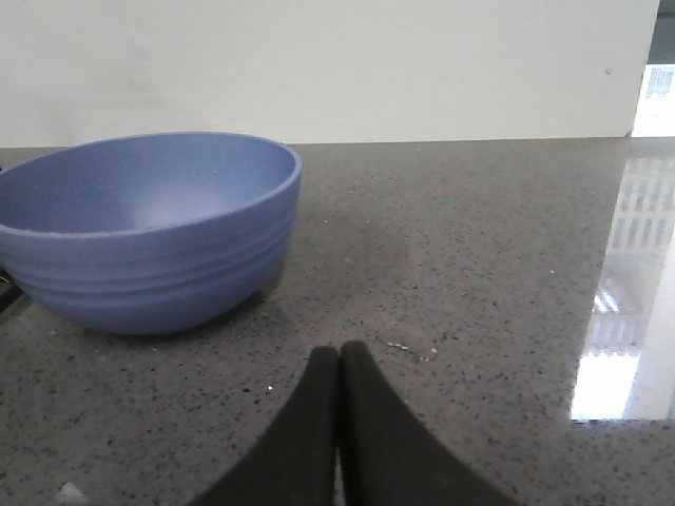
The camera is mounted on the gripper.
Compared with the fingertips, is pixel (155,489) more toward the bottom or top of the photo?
Pixel (155,489) is closer to the bottom edge than the fingertips.

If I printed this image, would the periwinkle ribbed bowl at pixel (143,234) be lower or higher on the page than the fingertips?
In the image, the periwinkle ribbed bowl at pixel (143,234) appears higher than the fingertips.

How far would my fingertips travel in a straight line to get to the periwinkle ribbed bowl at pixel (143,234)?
I estimate 0.106 m.

